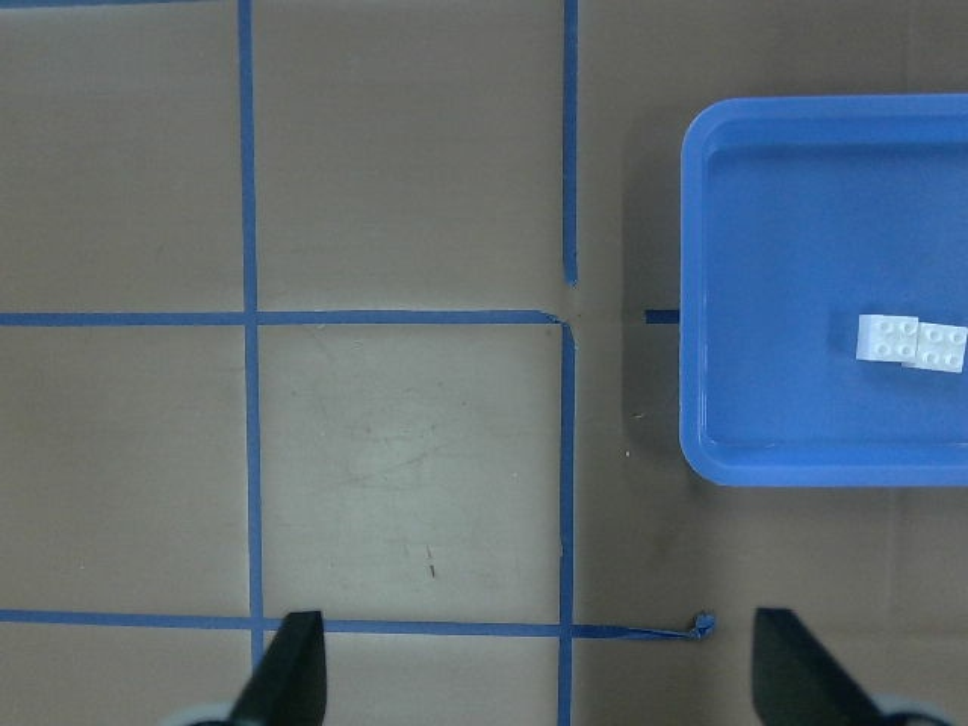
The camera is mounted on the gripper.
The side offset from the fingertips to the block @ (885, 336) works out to 0.26m to the right.
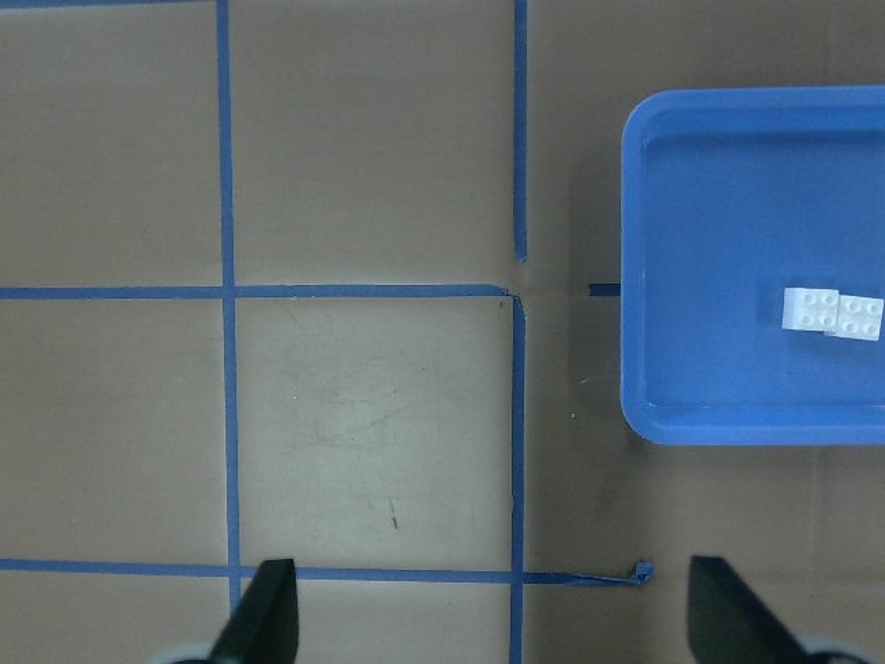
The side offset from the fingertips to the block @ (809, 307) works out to 0.26m to the right.
